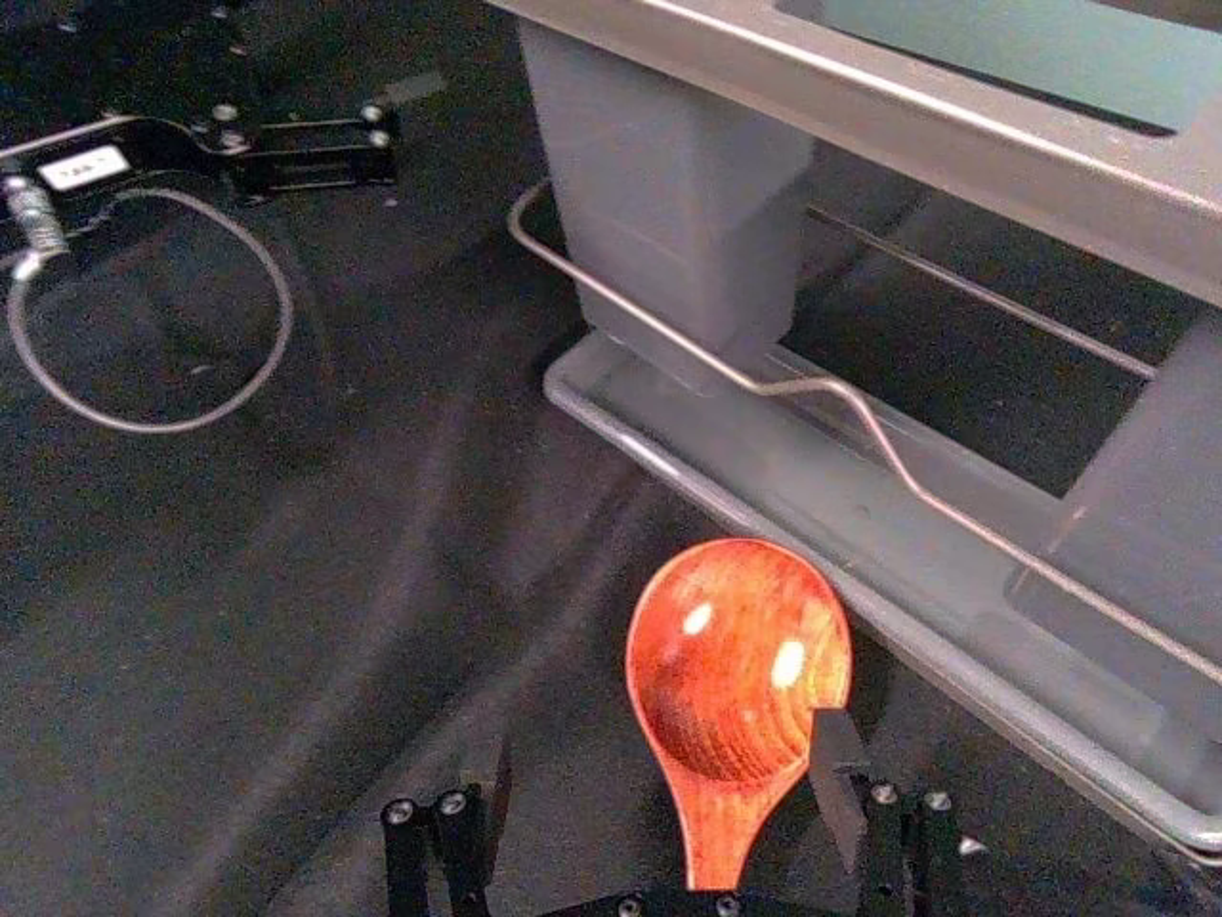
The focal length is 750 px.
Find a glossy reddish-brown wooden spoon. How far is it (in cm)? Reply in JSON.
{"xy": [739, 648], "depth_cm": 20.9}
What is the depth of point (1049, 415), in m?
0.260
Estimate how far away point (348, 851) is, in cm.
21.3
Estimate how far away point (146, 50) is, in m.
0.224
